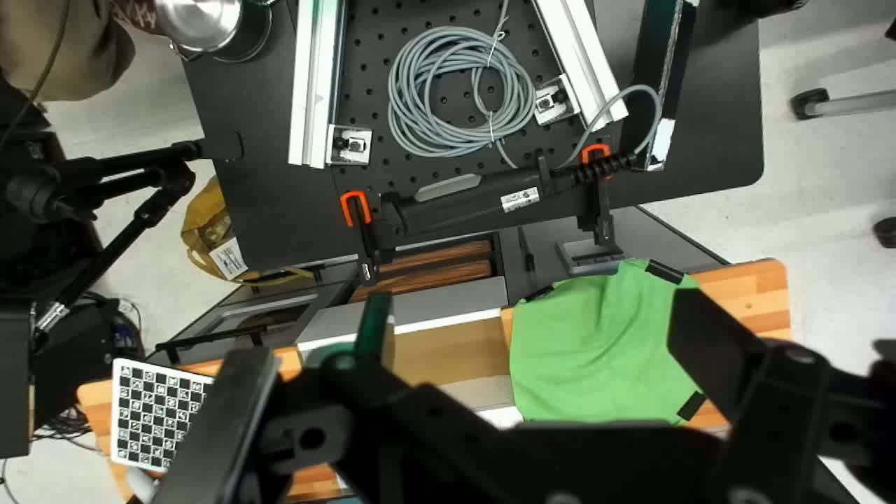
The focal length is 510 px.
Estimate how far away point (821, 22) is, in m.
1.138
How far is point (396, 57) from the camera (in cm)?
67.6
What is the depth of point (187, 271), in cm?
150.4
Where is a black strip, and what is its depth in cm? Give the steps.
Pixel: (658, 268)
Edges: (647, 264), (681, 280)
Apparent size = √((681 - 647)² + (280 - 264)²) = 38 px
Physical size ≈ 5.2 cm
Distance = focal length × physical size / apparent size = 510 × 5.2 / 38 = 69.8 cm
